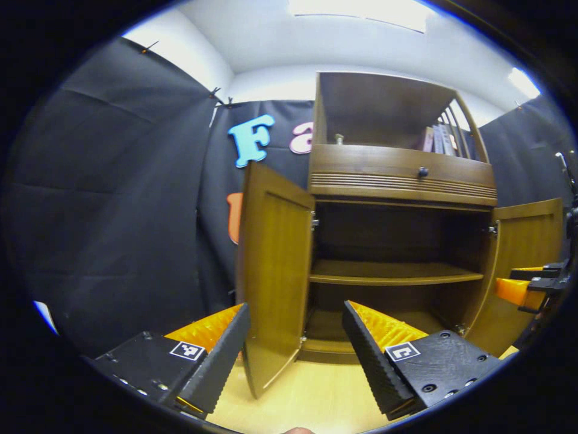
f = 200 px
Q: Which is closer to where the photo was taken from, the spot at column 185, row 179 or the inner shelf @ column 389, row 272?
A: the inner shelf @ column 389, row 272
Q: Which one is farther, camera-wise: the spot at column 392, row 122 or the spot at column 139, row 258?
A: That would be the spot at column 392, row 122.
Q: Is the spot at column 438, row 249 less than 30 cm out from the lens? Yes or no?
A: No.
Q: distance camera the spot at column 148, row 207
No need to be exact.
A: 61 cm.
